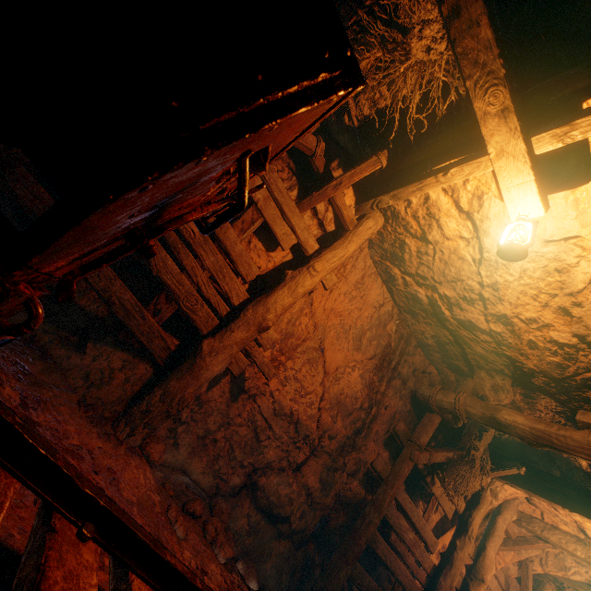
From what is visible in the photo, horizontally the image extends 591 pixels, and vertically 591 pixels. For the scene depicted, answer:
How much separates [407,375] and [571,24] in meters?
5.21

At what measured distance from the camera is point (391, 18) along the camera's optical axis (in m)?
2.87

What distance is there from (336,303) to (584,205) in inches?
128

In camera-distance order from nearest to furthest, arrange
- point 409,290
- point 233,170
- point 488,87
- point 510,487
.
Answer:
1. point 233,170
2. point 488,87
3. point 409,290
4. point 510,487

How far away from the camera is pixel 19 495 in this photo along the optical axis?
1.49 meters

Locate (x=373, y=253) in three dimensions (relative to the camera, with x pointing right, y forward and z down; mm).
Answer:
(1400, 5301, -754)

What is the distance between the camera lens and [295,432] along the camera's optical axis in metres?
4.50

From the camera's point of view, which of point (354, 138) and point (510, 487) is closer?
point (354, 138)

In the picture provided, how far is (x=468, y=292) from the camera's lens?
427 centimetres

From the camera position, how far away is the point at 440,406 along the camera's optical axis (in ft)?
17.1

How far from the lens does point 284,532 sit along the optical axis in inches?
169

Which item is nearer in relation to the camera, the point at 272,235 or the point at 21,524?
the point at 21,524

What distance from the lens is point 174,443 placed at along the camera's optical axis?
368 cm

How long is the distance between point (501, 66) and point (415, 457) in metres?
5.19

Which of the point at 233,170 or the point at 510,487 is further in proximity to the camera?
the point at 510,487

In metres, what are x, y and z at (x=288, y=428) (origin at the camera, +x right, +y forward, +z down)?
(-0.10, 4.47, 2.00)

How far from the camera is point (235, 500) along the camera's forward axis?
4078 mm

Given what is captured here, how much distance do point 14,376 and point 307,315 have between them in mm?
3354

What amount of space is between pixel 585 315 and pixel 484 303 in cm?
104

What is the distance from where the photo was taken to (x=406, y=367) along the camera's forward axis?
19.4 ft

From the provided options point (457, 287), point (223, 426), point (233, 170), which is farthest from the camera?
point (457, 287)

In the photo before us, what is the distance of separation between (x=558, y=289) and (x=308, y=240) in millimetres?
3023

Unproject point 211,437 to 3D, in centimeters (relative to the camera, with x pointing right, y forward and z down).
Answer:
(-112, 397, 191)
